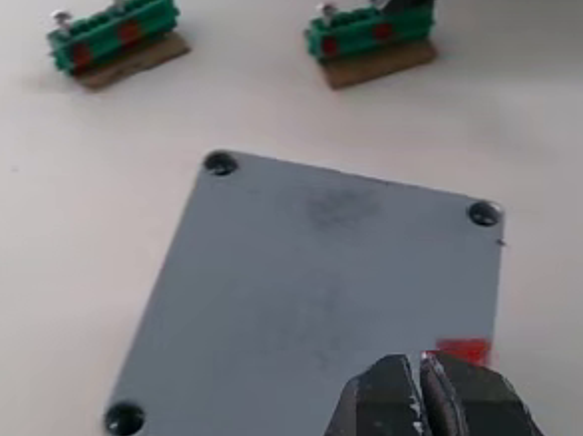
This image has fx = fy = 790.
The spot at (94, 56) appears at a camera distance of 28.3 cm.
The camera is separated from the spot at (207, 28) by 30.5 cm.
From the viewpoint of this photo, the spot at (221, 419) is 14.9 cm away.
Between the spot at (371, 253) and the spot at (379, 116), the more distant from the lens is the spot at (379, 116).
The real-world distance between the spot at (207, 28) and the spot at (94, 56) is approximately 4.6 cm.
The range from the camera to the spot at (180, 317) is 16.3 cm.
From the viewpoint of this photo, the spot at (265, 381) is 15.3 cm away.
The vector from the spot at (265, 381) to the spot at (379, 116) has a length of 14.8 cm.
